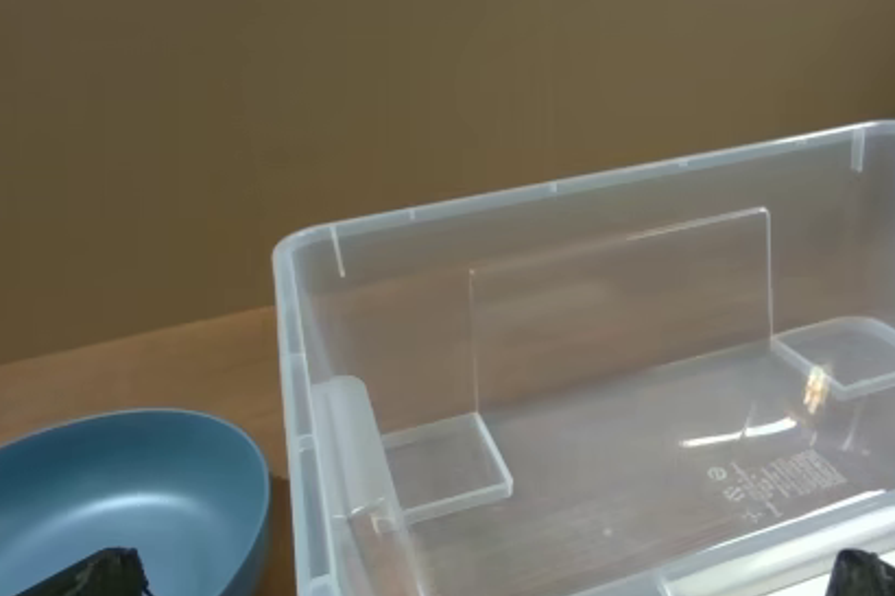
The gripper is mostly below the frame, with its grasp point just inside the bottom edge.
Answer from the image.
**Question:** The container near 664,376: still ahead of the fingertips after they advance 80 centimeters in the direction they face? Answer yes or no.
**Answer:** No

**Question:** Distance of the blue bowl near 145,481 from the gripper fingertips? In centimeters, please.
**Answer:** 35.3 centimeters.

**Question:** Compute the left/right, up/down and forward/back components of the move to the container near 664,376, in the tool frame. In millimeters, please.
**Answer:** 111 millimeters right, 151 millimeters down, 322 millimeters forward.

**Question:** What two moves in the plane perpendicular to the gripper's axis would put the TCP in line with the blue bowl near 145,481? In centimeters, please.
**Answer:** 19.0 centimeters left, 17.2 centimeters down.

